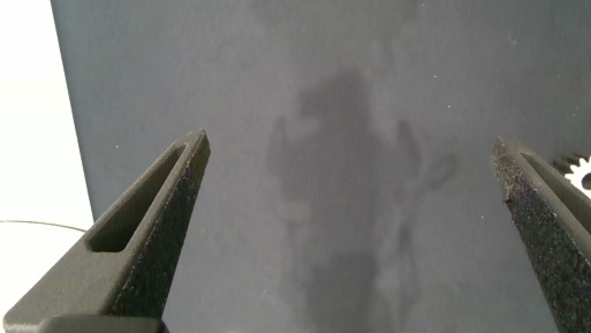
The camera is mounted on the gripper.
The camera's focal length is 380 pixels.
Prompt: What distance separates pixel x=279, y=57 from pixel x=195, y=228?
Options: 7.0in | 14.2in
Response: 7.0in

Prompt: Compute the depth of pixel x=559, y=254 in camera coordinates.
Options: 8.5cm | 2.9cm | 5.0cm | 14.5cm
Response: 8.5cm

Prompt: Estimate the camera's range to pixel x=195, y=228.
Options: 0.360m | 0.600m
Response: 0.360m

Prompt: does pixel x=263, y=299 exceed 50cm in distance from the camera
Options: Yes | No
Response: No

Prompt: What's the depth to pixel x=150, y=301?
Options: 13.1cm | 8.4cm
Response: 8.4cm

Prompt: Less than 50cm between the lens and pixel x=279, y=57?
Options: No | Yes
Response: Yes

